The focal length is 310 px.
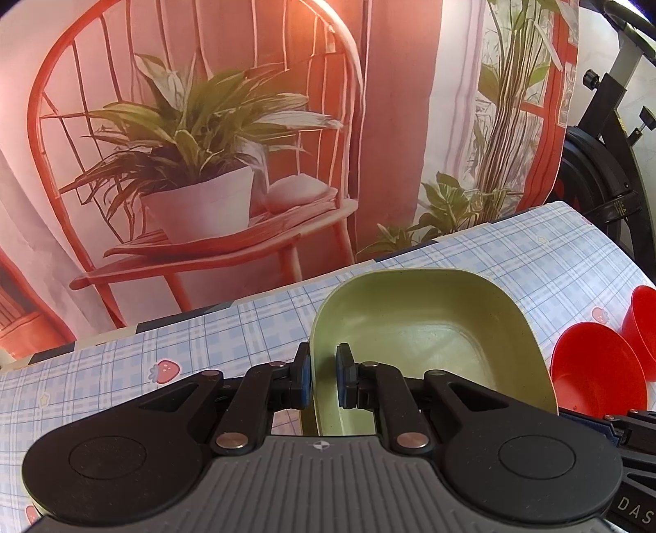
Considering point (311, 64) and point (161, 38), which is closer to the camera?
point (161, 38)

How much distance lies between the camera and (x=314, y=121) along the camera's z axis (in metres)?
0.331

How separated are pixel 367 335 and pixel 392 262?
165mm

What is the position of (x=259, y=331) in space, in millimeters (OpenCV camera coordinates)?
(-54, 48, 263)

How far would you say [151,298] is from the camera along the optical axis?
43.4 centimetres

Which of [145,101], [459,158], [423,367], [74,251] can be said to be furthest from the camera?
[459,158]

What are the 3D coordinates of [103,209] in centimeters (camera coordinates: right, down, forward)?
(-27.0, -8.4, 30.3)

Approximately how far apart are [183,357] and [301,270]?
271mm

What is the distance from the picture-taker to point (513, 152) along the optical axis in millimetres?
468

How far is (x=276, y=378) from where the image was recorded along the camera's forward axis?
10.3 cm

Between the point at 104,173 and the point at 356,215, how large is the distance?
36.5cm

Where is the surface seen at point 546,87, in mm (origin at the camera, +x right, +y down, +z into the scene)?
(423, -357, 372)

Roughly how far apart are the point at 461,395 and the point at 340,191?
0.383 meters

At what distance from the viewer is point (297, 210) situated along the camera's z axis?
16.48 inches

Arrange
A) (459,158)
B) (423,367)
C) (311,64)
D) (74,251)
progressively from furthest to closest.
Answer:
1. (459,158)
2. (74,251)
3. (311,64)
4. (423,367)

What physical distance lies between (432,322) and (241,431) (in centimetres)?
14.6

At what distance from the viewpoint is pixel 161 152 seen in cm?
28.6

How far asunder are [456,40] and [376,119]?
0.567 ft

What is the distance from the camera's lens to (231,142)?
31.2 cm

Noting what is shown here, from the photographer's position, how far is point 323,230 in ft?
1.517

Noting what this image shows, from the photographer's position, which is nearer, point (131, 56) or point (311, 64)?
point (131, 56)

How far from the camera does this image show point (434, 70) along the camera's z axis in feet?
1.061

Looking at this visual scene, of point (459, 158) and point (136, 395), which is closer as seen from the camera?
point (136, 395)
